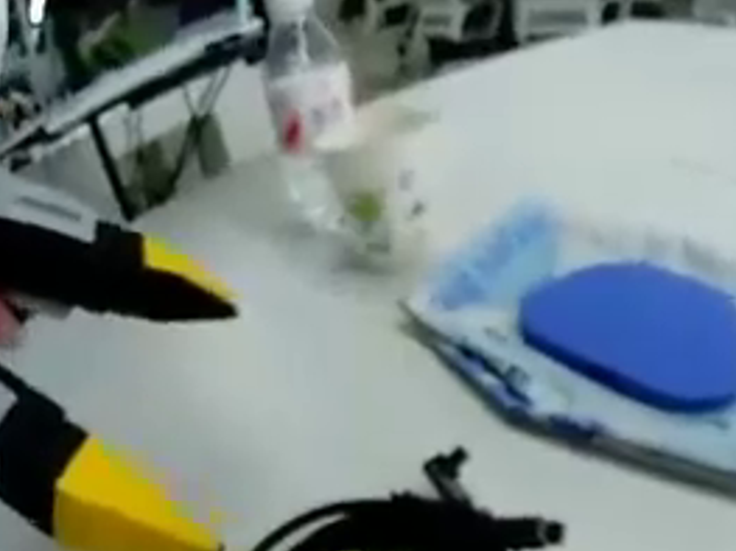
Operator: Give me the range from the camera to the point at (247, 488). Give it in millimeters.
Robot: 241
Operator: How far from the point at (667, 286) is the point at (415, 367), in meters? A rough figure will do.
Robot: 0.12
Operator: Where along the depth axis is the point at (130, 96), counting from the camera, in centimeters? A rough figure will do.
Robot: 59
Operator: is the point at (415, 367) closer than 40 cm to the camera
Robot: Yep.
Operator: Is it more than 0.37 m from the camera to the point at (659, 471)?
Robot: Nope.
